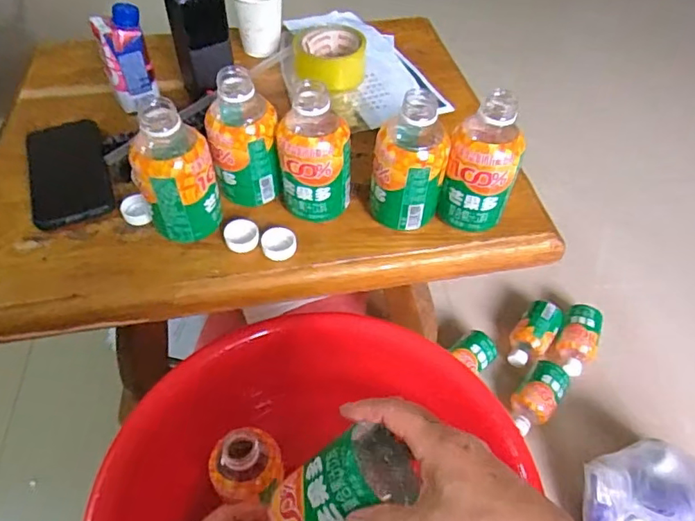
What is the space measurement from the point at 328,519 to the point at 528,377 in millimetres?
645

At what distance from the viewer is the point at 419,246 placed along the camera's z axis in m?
0.522

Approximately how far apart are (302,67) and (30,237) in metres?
0.373

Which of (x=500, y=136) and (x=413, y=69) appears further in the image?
(x=413, y=69)

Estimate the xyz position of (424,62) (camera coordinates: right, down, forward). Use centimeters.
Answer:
(10.5, -27.2, 72.4)

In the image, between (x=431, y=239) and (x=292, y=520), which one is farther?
(x=431, y=239)

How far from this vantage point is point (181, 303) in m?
0.487

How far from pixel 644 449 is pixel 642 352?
0.329 m

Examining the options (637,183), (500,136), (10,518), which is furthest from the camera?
(637,183)

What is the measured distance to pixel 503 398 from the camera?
0.956 metres

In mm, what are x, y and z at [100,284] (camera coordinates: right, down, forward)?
(-226, 22, 485)

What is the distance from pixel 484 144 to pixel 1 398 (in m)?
0.890

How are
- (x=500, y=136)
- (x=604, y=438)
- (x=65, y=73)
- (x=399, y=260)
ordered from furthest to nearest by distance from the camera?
(x=604, y=438), (x=65, y=73), (x=399, y=260), (x=500, y=136)

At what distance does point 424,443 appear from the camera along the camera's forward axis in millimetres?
332

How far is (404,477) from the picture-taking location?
1.164 ft

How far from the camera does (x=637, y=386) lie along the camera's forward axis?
3.503 feet

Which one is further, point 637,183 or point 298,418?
point 637,183

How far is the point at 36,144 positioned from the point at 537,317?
82.1cm

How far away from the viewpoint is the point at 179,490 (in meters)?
0.470

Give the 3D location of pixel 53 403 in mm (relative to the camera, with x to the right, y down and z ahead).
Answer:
(-492, 239, 885)

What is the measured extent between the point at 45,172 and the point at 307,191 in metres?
0.305

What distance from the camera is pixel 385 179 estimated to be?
1.571 feet

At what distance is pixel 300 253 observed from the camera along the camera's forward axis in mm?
508
